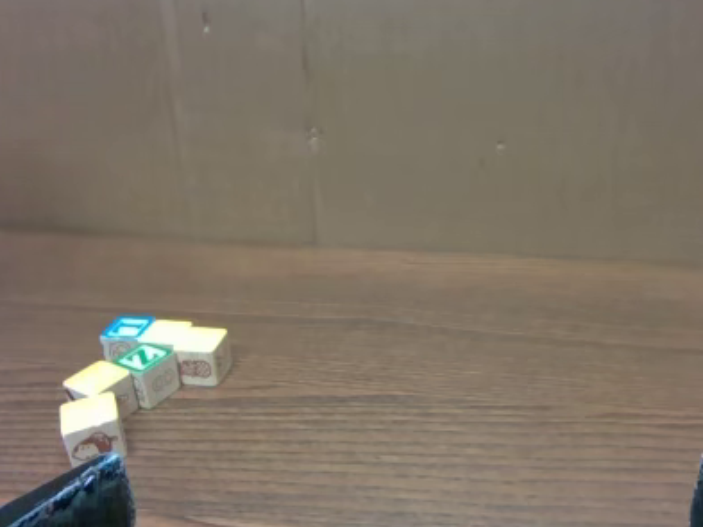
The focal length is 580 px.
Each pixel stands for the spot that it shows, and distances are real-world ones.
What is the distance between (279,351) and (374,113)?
262 mm

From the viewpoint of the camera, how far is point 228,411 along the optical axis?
1.305 ft

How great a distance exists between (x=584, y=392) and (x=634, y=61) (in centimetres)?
31.4

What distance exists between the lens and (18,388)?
17.15 inches

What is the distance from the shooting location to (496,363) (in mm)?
432

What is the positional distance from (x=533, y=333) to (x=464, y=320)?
0.195 feet

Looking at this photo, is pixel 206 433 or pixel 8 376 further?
pixel 8 376

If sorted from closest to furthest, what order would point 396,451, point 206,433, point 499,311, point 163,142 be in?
point 396,451
point 206,433
point 499,311
point 163,142

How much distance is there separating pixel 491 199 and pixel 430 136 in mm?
90

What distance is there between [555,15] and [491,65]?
0.070 m

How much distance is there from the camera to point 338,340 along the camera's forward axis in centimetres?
47.4

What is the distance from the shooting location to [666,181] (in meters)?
0.545

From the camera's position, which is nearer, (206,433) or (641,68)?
(206,433)

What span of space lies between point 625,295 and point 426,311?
0.616 feet

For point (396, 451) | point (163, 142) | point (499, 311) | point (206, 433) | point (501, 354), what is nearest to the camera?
point (396, 451)

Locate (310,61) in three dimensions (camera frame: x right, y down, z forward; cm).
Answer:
(-3.9, -19.7, 57.7)

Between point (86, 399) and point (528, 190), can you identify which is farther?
point (528, 190)

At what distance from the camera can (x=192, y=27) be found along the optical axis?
589mm

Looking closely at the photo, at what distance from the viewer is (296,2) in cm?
55.7

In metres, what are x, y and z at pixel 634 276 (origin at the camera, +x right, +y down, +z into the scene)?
(0.283, 0.012, 0.554)

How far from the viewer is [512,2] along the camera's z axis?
514 mm

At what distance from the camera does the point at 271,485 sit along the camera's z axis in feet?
1.102

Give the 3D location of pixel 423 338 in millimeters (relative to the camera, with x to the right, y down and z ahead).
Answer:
(59, 61, 470)
